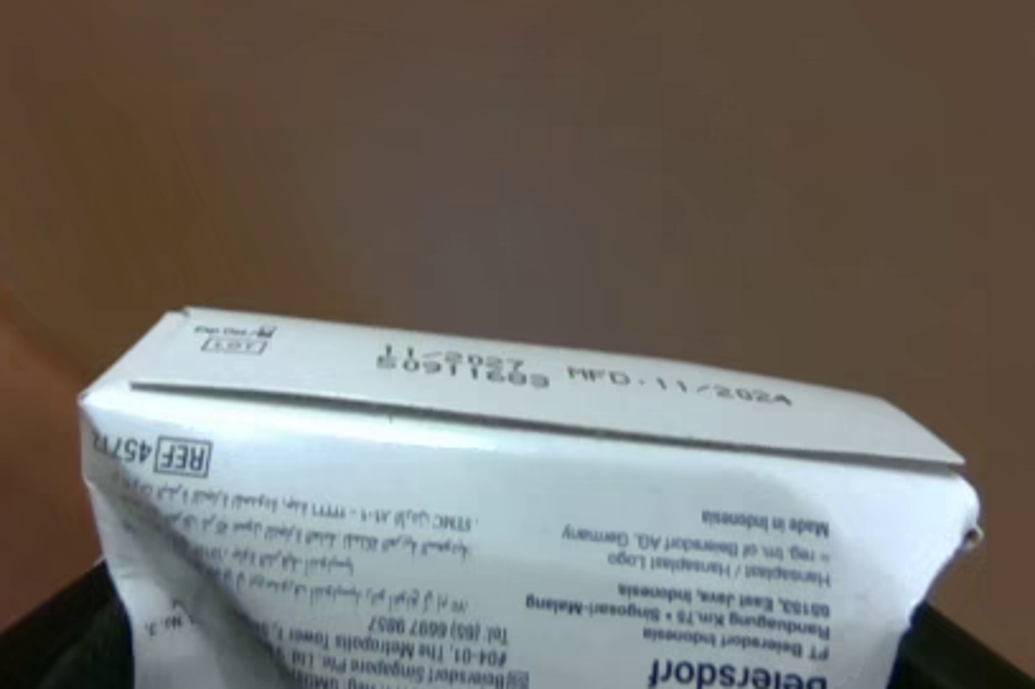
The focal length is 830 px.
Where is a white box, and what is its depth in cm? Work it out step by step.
Location: (438, 525)
Edge pixels: (97, 513), (975, 513)
Span in the image = 975 − 97 = 878 px
True span ≈ 7.4 cm
Depth = focal length × true span / span in the image = 830 × 7.4 / 878 = 7.0 cm
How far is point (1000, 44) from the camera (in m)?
0.178
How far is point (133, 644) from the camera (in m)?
0.074
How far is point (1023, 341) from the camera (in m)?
0.214
